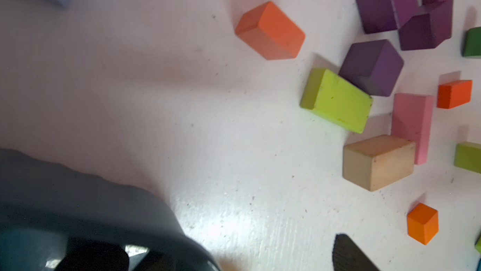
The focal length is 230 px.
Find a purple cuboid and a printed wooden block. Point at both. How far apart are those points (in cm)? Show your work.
Purple cuboid: at (372, 65), depth ≈ 16.7 cm
Printed wooden block: at (333, 98), depth ≈ 17.0 cm
Offset in the image plane ≈ 3.5 cm
Depth offset = 17.0 − 16.7 = 0.3 cm
Distance = √(offset in the image plane² + depth offset²) = √(3.5² + 0.3²) = 3.5 cm
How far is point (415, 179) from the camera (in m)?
0.274
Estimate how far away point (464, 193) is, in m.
0.348
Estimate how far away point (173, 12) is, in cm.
12.5
